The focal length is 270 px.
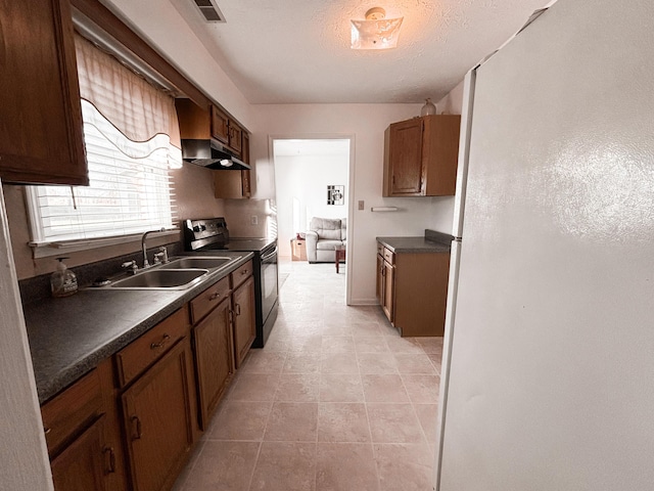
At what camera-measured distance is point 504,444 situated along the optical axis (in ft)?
2.29

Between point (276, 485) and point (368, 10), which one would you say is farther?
point (368, 10)

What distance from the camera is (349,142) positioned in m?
3.17

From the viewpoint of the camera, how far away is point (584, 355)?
485mm

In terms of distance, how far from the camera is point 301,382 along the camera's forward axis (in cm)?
200

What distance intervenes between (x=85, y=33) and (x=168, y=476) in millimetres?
1921

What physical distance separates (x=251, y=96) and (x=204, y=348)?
101 inches

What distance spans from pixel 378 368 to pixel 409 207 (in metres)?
1.92

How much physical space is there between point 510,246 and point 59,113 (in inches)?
55.4

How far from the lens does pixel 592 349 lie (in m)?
0.47

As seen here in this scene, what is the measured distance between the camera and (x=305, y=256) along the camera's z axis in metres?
6.34

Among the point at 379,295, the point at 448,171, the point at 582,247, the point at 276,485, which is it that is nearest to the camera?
the point at 582,247

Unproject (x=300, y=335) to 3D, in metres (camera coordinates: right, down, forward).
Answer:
(-0.26, 0.90, 2.73)

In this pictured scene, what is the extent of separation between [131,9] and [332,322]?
2.79m

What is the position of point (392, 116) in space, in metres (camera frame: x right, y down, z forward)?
(0.76, -1.50, 3.13)

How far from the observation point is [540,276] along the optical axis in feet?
1.95

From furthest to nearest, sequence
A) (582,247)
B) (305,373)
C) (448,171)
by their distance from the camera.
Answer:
(448,171) → (305,373) → (582,247)

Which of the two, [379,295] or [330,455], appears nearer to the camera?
[330,455]

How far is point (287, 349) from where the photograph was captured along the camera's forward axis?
2.46 m

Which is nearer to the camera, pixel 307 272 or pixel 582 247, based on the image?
pixel 582 247

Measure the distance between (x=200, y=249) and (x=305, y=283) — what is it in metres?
2.36

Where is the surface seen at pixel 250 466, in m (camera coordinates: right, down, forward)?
(-0.38, 1.11, 1.36)

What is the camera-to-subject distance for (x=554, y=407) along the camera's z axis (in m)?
0.55
